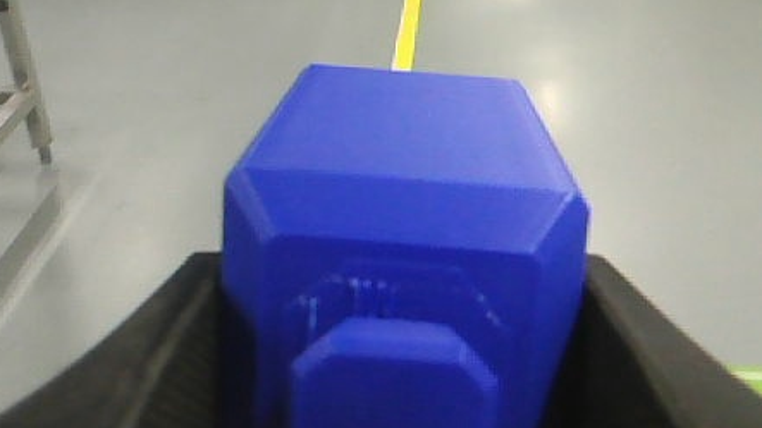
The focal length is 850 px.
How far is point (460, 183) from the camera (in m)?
0.109
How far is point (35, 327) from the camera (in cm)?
154.2
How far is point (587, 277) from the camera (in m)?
0.112
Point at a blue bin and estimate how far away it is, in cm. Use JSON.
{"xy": [406, 208], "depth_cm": 10.3}
